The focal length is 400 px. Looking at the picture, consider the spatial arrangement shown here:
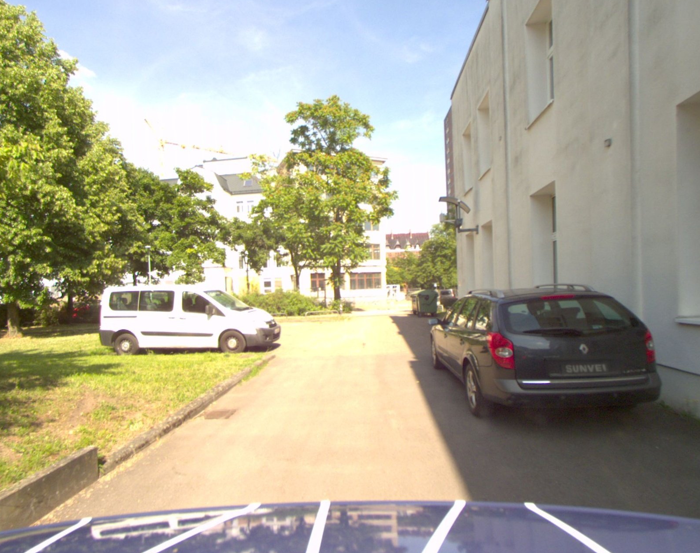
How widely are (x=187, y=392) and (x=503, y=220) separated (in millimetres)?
7879

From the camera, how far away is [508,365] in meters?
3.91

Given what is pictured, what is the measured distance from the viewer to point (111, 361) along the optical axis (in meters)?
9.41

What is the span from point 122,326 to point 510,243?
9.95 m

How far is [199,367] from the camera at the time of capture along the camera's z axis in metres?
8.08

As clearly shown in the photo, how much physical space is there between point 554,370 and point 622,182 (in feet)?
9.40

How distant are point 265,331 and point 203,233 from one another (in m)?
19.8

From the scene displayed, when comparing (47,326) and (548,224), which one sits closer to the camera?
(548,224)

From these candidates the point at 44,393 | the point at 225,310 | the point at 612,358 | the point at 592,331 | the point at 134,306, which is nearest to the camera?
the point at 612,358

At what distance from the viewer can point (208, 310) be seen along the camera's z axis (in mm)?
10000

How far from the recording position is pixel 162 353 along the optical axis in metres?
10.2

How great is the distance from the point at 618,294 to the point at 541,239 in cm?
325

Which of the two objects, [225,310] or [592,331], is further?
[225,310]

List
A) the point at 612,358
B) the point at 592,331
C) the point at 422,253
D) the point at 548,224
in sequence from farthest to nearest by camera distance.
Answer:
1. the point at 422,253
2. the point at 548,224
3. the point at 592,331
4. the point at 612,358

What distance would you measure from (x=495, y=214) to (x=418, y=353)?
13.1 ft

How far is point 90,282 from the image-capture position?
15636 millimetres

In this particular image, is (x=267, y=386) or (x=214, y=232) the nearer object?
(x=267, y=386)

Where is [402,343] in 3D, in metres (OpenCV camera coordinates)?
(1.56, 2.06, 12.15)

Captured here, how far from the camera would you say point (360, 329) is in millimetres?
16781

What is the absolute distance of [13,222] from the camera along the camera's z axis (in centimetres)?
1399

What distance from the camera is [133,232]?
2330 centimetres

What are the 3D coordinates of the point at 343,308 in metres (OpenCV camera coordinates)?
(-0.53, 2.27, 27.57)

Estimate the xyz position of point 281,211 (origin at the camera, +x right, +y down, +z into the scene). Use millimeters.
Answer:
(-6163, -5564, 34944)
